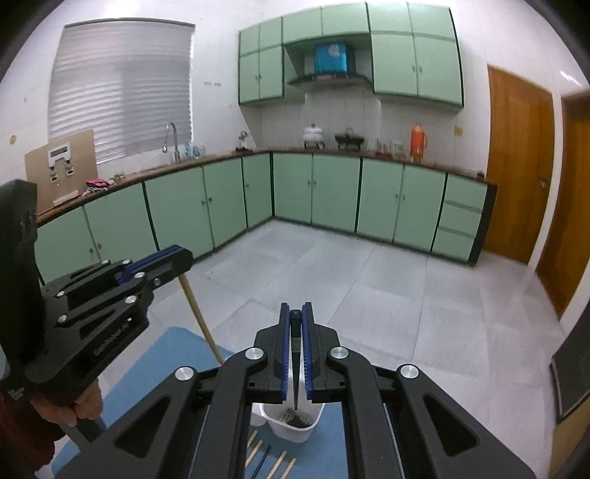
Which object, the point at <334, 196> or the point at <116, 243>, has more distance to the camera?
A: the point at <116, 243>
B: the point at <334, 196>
B
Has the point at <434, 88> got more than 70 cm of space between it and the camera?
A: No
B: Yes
B
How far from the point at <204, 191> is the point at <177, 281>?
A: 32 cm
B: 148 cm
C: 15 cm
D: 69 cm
D
